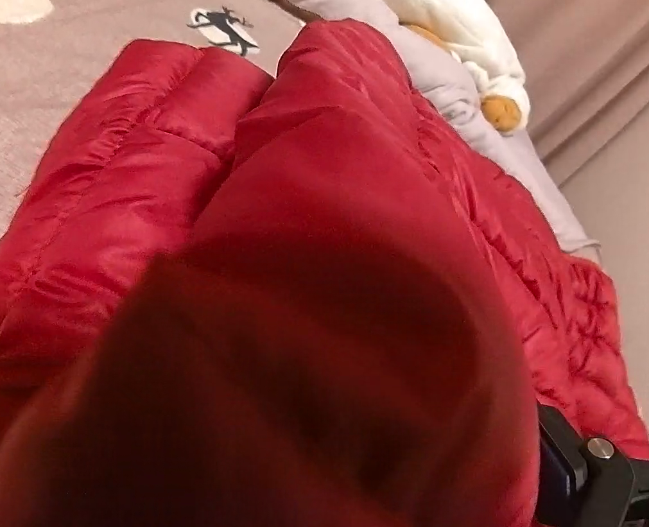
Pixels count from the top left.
I'd like the distance from the camera to point (479, 81). Answer in m. Answer in a sentence.
Answer: The z-distance from the camera to point (479, 81) is 0.639 m.
I'd like the distance from the camera to point (639, 189). Answer in m. Answer in a sentence.
Answer: The z-distance from the camera to point (639, 189) is 1.112 m.
I'd like the distance from the camera to point (578, 30). Answer in m. Answer in a sentence.
Answer: The z-distance from the camera to point (578, 30) is 1.017 m.
